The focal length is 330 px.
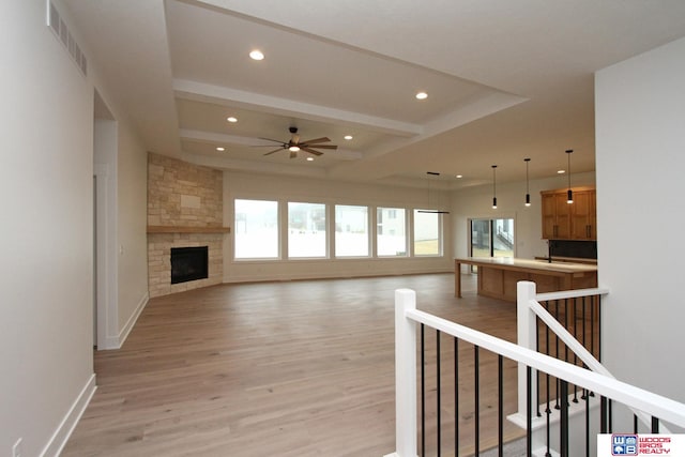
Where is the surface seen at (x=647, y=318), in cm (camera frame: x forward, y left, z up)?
(268, -245, -72)

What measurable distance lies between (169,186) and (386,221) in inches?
252

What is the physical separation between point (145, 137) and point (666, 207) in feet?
21.3

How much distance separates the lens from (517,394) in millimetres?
2842

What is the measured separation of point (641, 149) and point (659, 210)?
20.5 inches

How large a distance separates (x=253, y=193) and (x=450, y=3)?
23.9ft

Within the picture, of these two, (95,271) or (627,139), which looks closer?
(627,139)

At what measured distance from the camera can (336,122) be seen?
188 inches

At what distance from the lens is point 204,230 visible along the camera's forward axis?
7.51 meters

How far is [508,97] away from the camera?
3.80m

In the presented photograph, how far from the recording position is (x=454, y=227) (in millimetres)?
11703

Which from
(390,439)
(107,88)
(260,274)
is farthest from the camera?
(260,274)

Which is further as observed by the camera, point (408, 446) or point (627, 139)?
point (627, 139)

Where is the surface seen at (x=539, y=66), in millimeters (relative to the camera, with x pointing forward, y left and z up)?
(2955, -1758, 1438)

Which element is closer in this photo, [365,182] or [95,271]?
[95,271]

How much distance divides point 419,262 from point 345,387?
28.3ft

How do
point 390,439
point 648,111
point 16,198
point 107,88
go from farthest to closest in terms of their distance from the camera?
point 107,88, point 648,111, point 390,439, point 16,198

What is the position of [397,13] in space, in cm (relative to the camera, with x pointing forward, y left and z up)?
(224, -37, 145)

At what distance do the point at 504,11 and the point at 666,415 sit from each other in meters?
2.39

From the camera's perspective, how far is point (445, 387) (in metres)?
2.89

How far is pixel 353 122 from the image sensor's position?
4.82m

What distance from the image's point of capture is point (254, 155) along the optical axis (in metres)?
7.43

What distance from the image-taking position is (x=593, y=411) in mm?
2789
